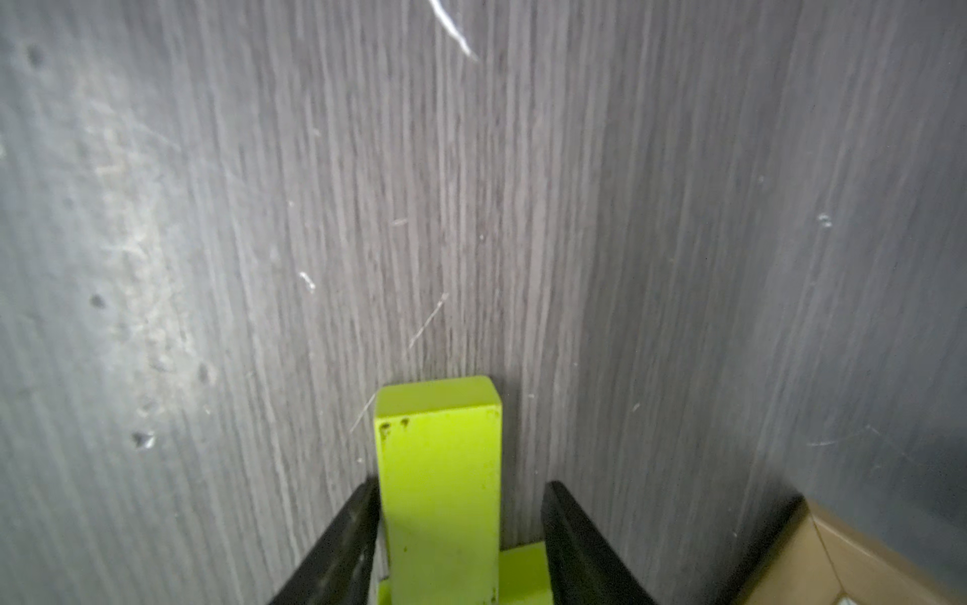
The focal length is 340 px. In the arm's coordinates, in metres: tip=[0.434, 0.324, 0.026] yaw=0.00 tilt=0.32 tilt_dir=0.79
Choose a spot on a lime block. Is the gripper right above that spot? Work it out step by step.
Lime block: pixel (440, 461)
Where the gripper would land: (469, 498)
Offset right in the image ≈ -0.010 m
Offset up in the image ≈ 0.022 m
Image right, in the arm's axes = (cos(yaw), sin(yaw)) = (cos(0.00), sin(0.00)) = (1.000, 0.000)
Image up, in the arm's axes = (-sin(yaw), cos(yaw)) = (0.000, 1.000)
Move = offset right × image right + offset up × image up = -0.010 × (1.000, 0.000) + 0.022 × (0.000, 1.000) = (-0.010, 0.022) m
Target = tip + move = (0.434, 0.324) + (-0.010, 0.022) = (0.424, 0.346) m
Length of the move = √((-0.010)² + 0.022²) = 0.024 m
Lined up (within 0.02 m)? 0.024 ≥ 0.02, so no
